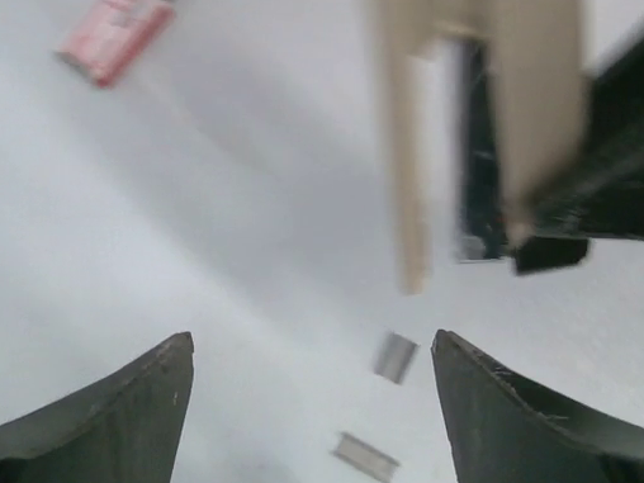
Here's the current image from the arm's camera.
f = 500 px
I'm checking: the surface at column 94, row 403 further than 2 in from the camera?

yep

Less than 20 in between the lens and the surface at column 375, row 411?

yep

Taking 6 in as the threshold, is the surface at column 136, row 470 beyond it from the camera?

nope

